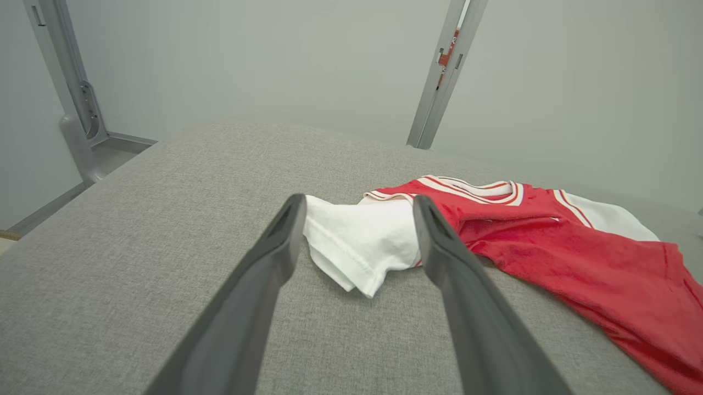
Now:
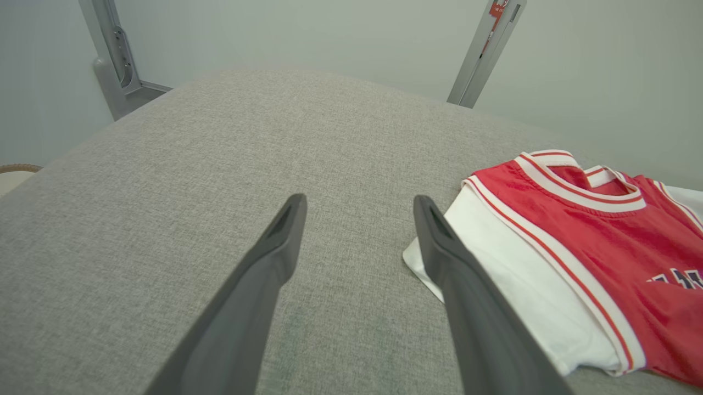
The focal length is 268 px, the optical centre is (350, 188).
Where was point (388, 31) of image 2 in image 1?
[349, 81]
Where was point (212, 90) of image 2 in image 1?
[182, 152]
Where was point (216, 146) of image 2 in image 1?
[187, 210]
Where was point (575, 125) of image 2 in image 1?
[522, 156]
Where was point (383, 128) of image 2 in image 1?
[343, 180]
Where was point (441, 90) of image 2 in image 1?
[400, 134]
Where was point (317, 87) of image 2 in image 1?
[283, 143]
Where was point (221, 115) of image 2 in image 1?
[191, 178]
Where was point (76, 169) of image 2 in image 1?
[49, 243]
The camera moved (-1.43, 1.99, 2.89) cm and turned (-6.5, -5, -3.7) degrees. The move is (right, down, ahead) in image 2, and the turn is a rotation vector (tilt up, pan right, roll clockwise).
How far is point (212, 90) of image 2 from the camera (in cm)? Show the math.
In image 1: (182, 152)
Lens distortion: small
Without the rotation = (182, 152) rotated by (6.5, 5, 3.7) degrees = (213, 113)
Shift in y = 113 - 90 = 23 px
Pixels from centre = 113 - 188 = -75 px
Depth = (focal length * move down - pixels from centre * move ahead) / shift = (268 * 1.99 - (-75) * 2.89) / 23 = (533.32 - (-216.75)) / 23 = 750.07 / 23 = 32.6 cm
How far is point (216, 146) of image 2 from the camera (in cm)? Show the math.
In image 1: (187, 210)
Lens distortion: small
Without the rotation = (187, 210) rotated by (6.5, 5, 3.7) degrees = (218, 170)
Shift in y = 170 - 146 = 24 px
Pixels from centre = 170 - 188 = -18 px
Depth = (focal length * move down - pixels from centre * move ahead) / shift = (268 * 1.99 - (-18) * 2.89) / 24 = (533.32 - (-52.02)) / 24 = 585.34 / 24 = 24.4 cm
